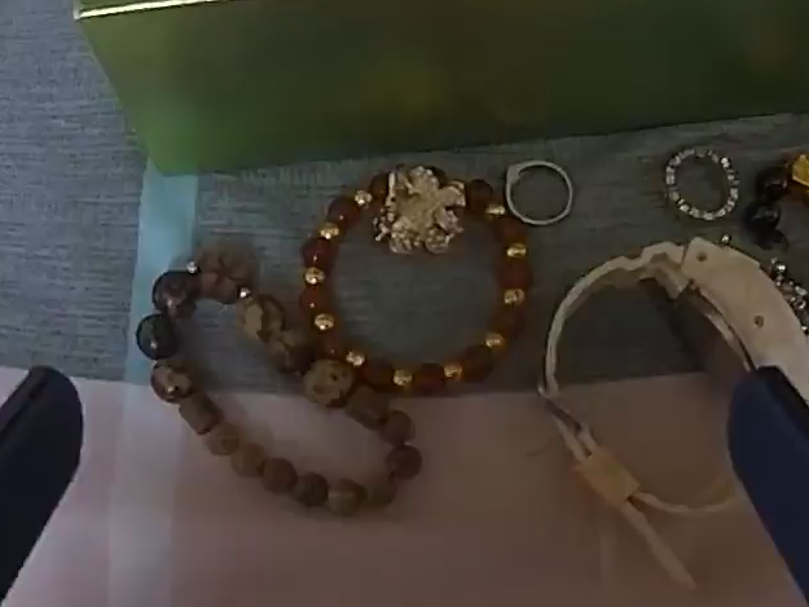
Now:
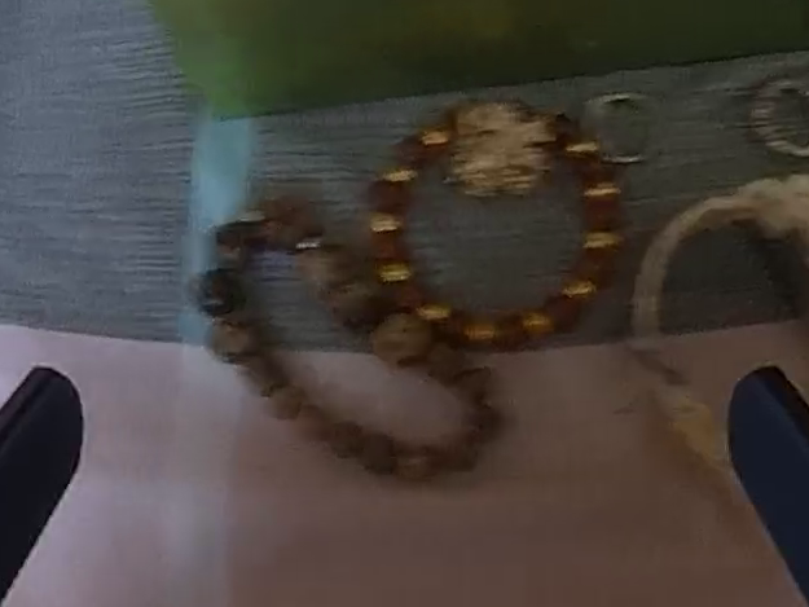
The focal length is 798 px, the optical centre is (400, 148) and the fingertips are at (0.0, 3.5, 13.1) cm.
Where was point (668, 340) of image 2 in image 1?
[576, 390]
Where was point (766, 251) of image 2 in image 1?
[669, 309]
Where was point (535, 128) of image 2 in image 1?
[456, 192]
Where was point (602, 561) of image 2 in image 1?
[513, 588]
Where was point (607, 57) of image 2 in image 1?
[528, 127]
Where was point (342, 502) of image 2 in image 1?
[273, 533]
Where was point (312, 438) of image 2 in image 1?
[246, 473]
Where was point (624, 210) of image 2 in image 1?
[535, 268]
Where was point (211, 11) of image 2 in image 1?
[163, 79]
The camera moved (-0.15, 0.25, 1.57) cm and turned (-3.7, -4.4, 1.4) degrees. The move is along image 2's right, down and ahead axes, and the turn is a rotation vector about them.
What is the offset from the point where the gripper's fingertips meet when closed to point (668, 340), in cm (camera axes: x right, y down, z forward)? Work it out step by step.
Match in image 1: (576, 390)
Lens distortion: too large to triangulate
Depth by eye ≈ 16.6 cm
Right of the camera ≈ 5.9 cm
Down from the camera ≈ 4.2 cm
From the fingertips = (right, down, depth) - fingertips = (5.9, 4.2, 16.6) - (0.0, 3.5, 13.1) = (5.9, 0.7, 3.5) cm
Between the fingers? no
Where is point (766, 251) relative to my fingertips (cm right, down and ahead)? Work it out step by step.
Match in image 1: (669, 309)
Lens distortion: too large to triangulate
Depth by eye ≈ 17.2 cm
Right of the camera ≈ 8.6 cm
Down from the camera ≈ 2.4 cm
From the fingertips = (right, down, depth) - fingertips = (8.6, 2.4, 17.2) - (0.0, 3.5, 13.1) = (8.6, -1.1, 4.1) cm
Between the fingers? no
